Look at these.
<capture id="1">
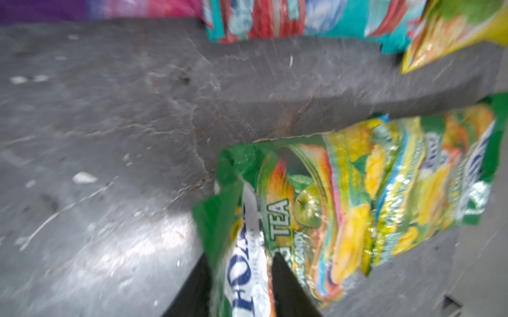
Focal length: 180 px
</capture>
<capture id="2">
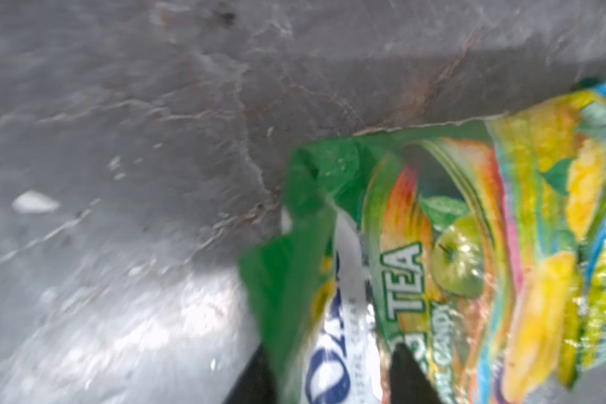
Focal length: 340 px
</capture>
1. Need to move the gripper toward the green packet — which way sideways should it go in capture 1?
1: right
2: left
1
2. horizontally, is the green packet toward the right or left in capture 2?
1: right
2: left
1
